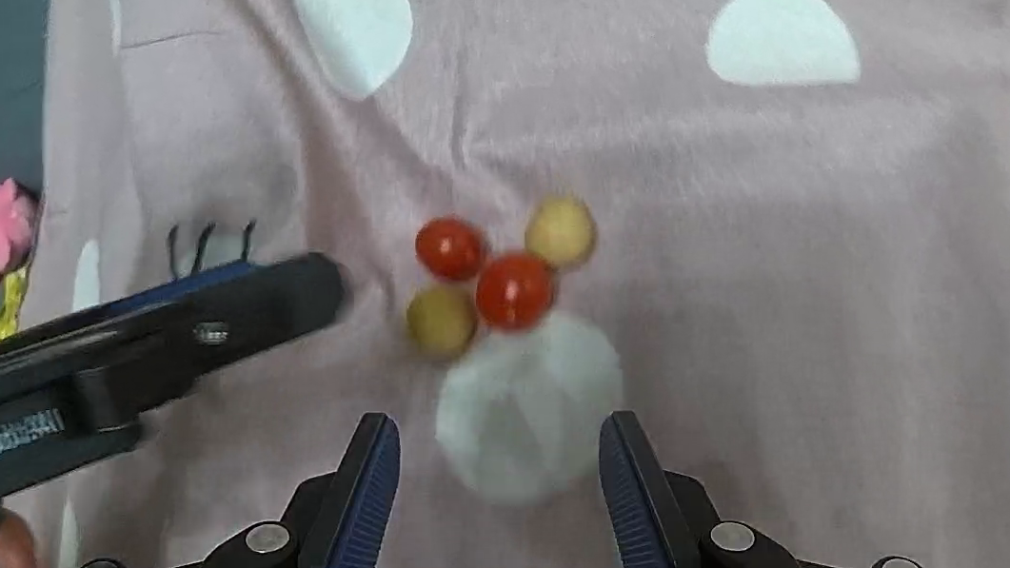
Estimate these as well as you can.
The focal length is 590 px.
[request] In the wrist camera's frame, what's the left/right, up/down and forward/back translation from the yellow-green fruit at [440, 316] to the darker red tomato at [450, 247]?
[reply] right by 0.3cm, up by 2.6cm, forward by 1.6cm
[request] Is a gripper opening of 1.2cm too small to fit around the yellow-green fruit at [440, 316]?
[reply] yes
